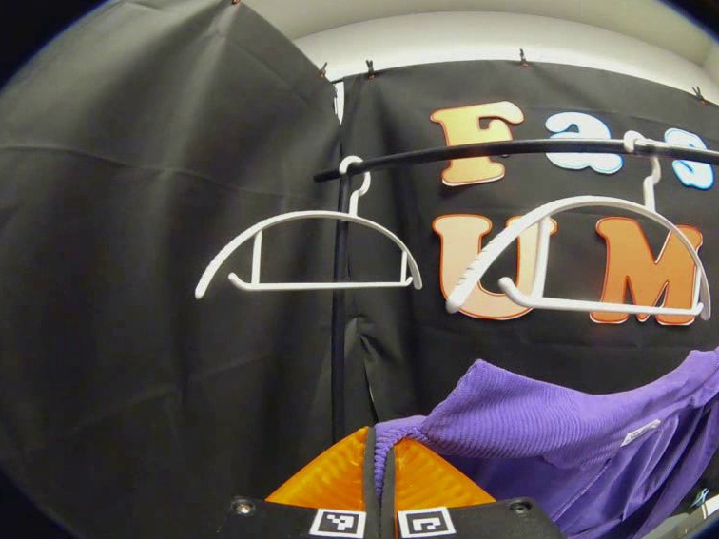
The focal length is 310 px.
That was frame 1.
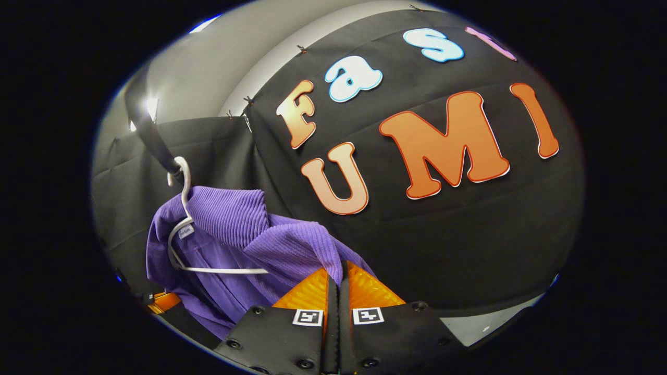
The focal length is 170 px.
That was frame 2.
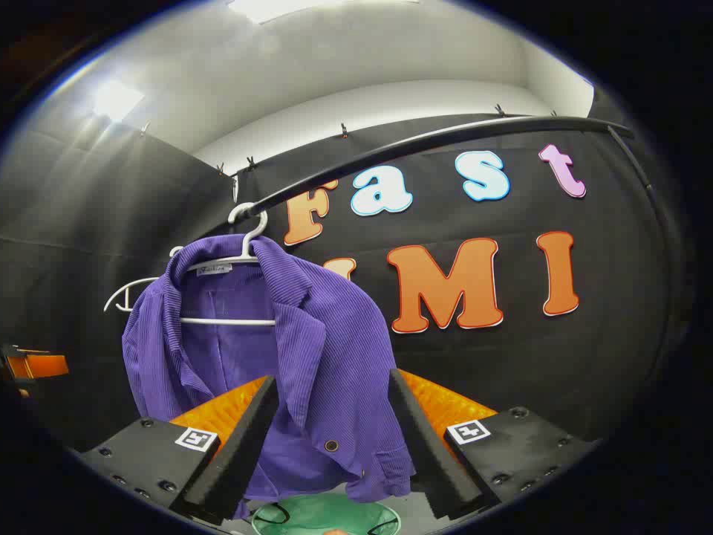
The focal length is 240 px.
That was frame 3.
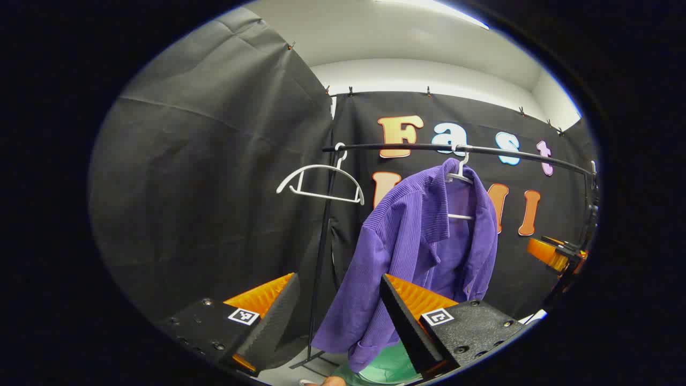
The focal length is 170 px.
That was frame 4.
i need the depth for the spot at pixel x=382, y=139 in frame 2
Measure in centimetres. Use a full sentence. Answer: Measured from the camera, the spot at pixel x=382, y=139 in frame 2 is 55.7 centimeters away.
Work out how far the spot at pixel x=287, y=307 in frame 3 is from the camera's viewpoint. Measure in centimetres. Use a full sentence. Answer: The spot at pixel x=287, y=307 in frame 3 appears at a camera distance of 28.2 centimeters.
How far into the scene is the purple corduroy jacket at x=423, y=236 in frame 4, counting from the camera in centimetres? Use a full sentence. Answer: Along the camera's viewing axis, the purple corduroy jacket at x=423, y=236 in frame 4 is 26.8 centimeters out.
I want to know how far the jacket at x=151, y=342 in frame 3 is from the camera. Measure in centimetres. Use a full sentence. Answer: The scene depth at the jacket at x=151, y=342 in frame 3 is 22.8 centimeters.
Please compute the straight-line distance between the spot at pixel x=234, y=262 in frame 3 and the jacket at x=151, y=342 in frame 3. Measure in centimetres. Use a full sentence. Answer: The jacket at x=151, y=342 in frame 3 lies at a distance from the spot at pixel x=234, y=262 in frame 3 of about 19.3 centimeters.
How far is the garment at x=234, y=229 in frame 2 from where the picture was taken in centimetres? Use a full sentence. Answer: The depth of the garment at x=234, y=229 in frame 2 is 13.3 centimeters.
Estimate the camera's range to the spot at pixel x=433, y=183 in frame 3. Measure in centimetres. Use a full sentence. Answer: The depth of the spot at pixel x=433, y=183 in frame 3 is 87.5 centimeters.
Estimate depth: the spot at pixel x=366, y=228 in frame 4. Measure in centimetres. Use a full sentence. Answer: Measured from the camera, the spot at pixel x=366, y=228 in frame 4 is 25.7 centimeters away.
